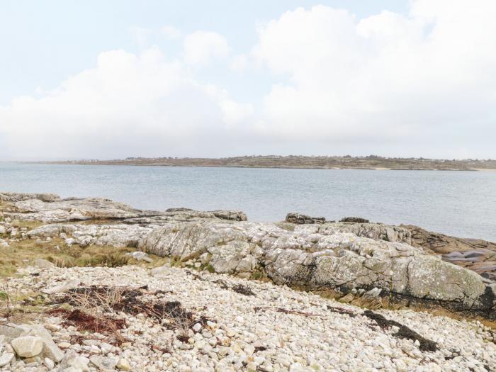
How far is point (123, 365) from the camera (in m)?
6.113
